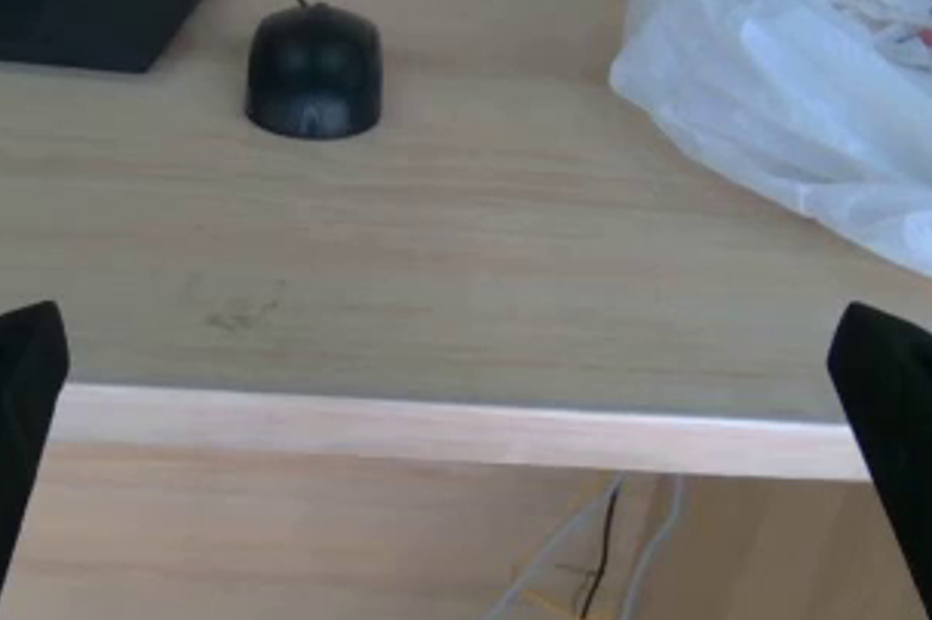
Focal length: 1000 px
- Could you figure out which of the bag and the mouse is farther away?
- The bag.
- For the log: distance between the bag at pixel x=930, y=13 and the mouse at pixel x=317, y=44 in centimetres?
- 30.0 centimeters.
- Would the mouse go between two walls 2 centimeters apart? Write 1 for yes and 0 for no.
- 0
